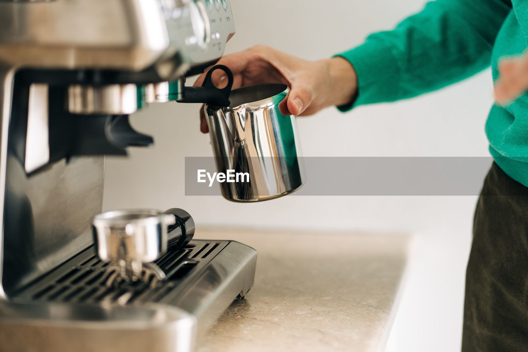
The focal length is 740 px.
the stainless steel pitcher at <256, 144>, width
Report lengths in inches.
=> 3.4 in
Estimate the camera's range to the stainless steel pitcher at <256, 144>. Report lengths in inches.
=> 29.0 in
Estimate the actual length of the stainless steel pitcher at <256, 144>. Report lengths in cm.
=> 13.4 cm
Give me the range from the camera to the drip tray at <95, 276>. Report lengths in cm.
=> 64.2 cm
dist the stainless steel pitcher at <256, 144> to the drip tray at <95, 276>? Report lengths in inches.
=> 8.1 in
